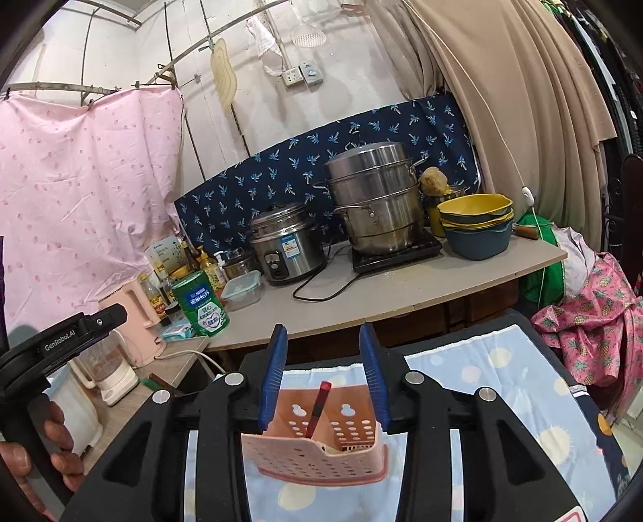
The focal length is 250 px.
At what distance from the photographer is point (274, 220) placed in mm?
825

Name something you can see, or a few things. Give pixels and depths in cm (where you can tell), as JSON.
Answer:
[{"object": "pink perforated basket", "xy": [321, 453], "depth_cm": 19.2}, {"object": "red-handled utensil", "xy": [319, 406]}]

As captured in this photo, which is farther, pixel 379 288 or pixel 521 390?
pixel 379 288

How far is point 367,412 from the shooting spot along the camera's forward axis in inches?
9.29

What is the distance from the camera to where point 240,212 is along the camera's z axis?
1120 millimetres

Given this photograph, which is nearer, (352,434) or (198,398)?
(198,398)

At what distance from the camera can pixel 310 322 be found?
615mm

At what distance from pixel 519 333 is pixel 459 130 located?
849 mm

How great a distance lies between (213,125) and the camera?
1.05 metres

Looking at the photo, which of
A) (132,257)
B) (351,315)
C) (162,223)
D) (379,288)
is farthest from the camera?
(162,223)

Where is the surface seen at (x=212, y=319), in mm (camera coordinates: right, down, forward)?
(-335, 151, 695)

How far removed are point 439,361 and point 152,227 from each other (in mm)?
1234

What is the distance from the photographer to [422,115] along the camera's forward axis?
835mm

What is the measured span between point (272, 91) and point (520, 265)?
4.071ft

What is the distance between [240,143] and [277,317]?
0.90 meters

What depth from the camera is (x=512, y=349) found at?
1.071ft

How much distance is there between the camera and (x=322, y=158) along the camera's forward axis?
975 mm

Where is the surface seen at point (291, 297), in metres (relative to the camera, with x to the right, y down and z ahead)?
(-0.100, 0.087, 0.786)
